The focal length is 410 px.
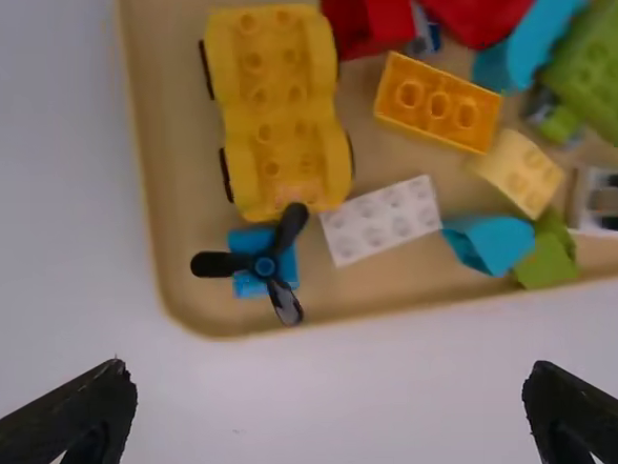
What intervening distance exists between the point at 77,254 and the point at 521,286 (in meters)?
0.252

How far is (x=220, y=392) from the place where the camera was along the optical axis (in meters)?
0.229

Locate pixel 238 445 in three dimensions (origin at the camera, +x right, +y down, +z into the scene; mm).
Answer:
(-41, 123, 235)

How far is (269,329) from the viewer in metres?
0.228

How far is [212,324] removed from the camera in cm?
22.2

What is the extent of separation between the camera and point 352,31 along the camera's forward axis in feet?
0.650

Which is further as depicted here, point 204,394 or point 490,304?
point 490,304

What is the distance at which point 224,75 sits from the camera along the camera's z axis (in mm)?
179

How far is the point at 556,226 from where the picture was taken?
234mm

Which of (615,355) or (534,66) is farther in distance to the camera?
(615,355)

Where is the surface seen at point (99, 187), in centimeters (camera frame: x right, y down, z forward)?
(-10.3, -2.2, 20.5)

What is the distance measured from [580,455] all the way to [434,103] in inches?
6.66

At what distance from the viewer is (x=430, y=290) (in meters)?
0.242

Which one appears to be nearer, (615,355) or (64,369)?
(64,369)

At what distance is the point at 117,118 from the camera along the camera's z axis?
0.202 metres

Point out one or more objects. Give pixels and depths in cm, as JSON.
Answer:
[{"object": "wooden tray", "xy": [157, 241], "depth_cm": 20.9}]

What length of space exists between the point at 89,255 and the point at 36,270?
2.6 cm

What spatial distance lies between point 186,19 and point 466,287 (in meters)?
0.212
